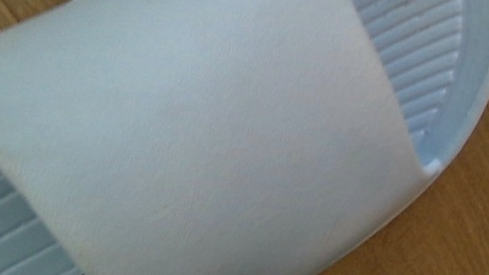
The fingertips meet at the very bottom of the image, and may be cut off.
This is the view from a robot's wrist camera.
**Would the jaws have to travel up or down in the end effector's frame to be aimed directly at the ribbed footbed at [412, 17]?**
Move up.

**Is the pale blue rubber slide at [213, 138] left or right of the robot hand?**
Hmm, left.

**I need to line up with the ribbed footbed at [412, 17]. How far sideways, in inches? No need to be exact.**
For the ribbed footbed at [412, 17]: 1 inch right.

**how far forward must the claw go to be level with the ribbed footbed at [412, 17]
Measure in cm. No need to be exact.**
It's 6 centimeters.

